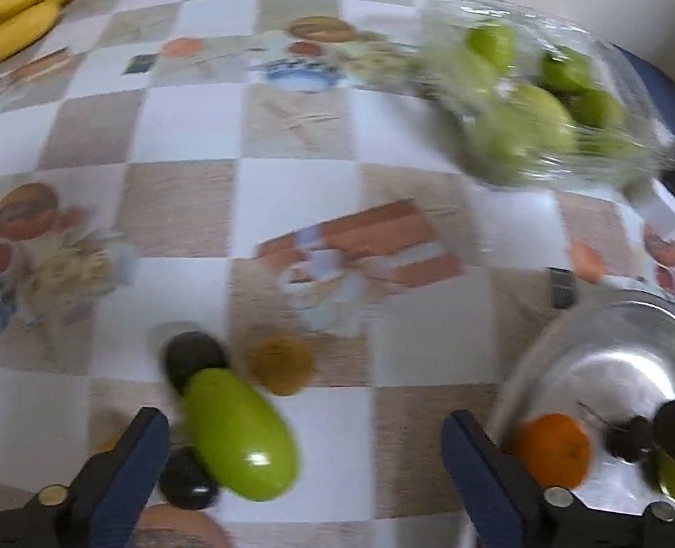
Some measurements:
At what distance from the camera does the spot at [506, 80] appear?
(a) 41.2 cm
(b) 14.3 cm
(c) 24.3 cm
c
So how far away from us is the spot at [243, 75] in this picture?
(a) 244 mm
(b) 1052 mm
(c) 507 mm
a
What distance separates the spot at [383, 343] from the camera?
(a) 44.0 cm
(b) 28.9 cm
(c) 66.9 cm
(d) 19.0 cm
d
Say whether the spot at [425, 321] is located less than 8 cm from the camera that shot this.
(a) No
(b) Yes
a
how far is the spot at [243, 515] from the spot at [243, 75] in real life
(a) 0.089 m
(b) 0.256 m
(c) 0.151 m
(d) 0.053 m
b
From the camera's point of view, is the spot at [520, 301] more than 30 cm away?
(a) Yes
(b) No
b
